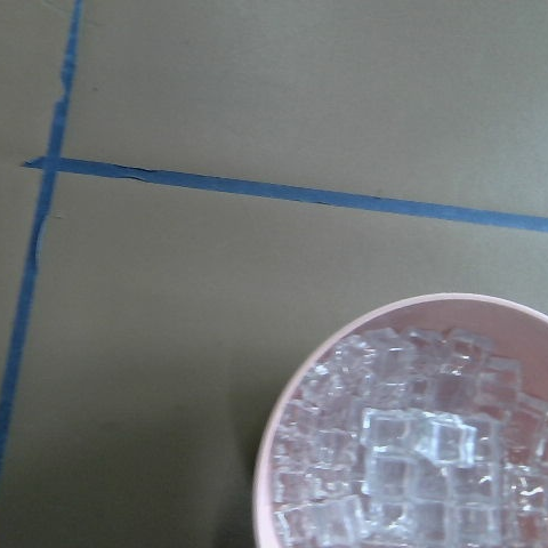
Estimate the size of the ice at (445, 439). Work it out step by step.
True span ≈ 2.9 cm
Edge pixels: (444, 465), (447, 413)
Span in the image = √((447 - 444)² + (465 - 413)²) = 52 px
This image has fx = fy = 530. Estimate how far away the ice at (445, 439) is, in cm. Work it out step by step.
Distance = focal length · true span / span in the image = 530 · 2.9 / 52 = 29.6 cm
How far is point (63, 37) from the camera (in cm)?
38.3
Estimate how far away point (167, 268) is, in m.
0.37
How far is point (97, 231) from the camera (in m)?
0.37
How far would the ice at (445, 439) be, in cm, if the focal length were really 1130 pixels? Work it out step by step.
Distance = focal length · true span / span in the image = 1130 · 2.9 / 52 = 63.0 cm
